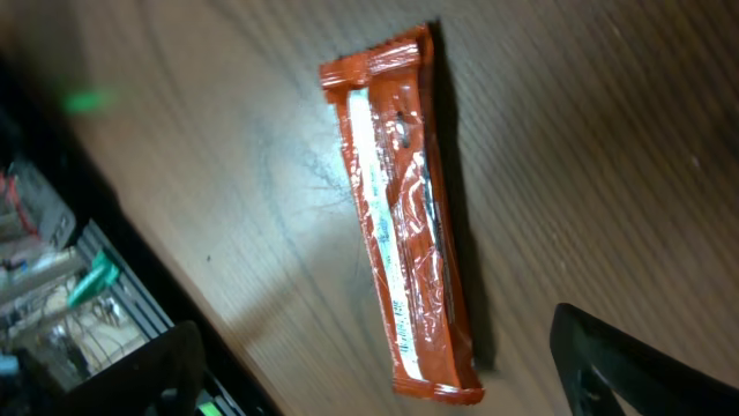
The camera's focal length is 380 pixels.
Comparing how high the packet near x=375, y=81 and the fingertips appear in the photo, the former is higher.
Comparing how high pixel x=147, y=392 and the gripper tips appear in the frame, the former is lower.
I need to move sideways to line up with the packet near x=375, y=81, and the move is 0.3 cm right.
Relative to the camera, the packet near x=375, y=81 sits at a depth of 14.8 cm.
